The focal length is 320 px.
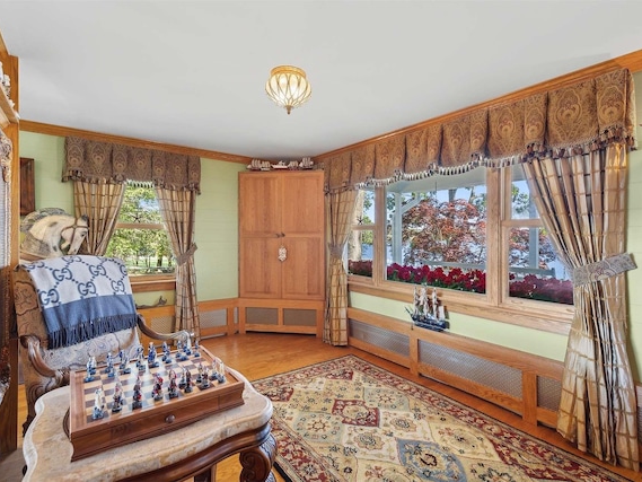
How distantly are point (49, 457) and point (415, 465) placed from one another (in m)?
1.77

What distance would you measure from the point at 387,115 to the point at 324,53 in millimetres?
1151

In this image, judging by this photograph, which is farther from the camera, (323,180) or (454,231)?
(323,180)

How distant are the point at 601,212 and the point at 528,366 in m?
1.17

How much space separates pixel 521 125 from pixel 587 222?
0.82 metres

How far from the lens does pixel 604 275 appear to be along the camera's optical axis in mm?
2023

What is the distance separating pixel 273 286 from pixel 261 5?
10.8ft

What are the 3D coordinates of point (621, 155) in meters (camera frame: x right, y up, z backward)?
(1.82, 0.52, -1.95)

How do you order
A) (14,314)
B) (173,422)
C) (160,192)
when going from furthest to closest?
(160,192)
(14,314)
(173,422)

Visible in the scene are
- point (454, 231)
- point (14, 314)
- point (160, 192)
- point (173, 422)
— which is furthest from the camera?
point (160, 192)

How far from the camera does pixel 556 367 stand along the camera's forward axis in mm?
2232

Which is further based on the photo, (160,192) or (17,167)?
(160,192)

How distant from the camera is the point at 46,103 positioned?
267cm

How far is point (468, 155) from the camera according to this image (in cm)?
265

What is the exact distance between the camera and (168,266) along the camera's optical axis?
408 cm

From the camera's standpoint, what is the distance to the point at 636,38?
69.5 inches

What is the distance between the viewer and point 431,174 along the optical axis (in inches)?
120

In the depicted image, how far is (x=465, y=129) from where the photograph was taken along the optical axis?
8.88 ft

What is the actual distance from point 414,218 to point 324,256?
1.27m

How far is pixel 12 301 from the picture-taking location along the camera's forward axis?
6.15ft

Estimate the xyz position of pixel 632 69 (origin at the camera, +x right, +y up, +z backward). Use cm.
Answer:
(189, 104, -195)

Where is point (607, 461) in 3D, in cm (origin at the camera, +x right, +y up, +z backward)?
(172, -132, -194)
